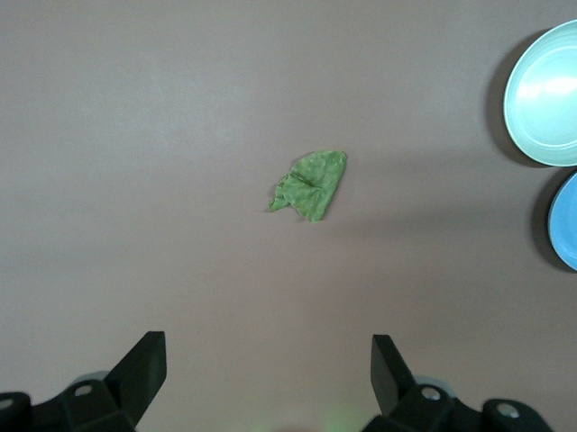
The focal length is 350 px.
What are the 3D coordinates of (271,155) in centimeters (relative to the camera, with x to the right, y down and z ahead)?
(-3.0, -10.1, 54.5)

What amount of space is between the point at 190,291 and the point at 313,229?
0.779ft

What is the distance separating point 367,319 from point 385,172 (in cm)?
25.4

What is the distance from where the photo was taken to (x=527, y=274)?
1.900 ft

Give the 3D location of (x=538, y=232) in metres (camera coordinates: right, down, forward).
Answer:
(0.402, 0.021, 0.562)

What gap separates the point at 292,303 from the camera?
1.974 ft

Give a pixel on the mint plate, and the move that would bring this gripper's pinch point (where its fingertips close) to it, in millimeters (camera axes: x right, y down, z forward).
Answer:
(543, 95), offset (378, -244, 342)

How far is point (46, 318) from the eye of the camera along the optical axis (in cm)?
62.1

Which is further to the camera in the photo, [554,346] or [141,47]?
[554,346]

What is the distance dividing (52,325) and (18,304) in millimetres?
68

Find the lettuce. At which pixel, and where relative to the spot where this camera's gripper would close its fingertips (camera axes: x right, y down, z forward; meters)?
(311, 184), offset (0.041, -0.116, 0.377)

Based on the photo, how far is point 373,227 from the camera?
1.860 feet

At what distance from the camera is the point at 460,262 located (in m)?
0.577

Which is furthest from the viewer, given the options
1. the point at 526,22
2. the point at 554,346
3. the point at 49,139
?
the point at 554,346

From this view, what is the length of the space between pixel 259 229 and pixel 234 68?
24.9cm

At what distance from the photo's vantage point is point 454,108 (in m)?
0.521

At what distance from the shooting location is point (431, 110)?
52.2 cm

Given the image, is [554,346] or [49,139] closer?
[49,139]

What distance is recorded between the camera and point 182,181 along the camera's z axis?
557 mm
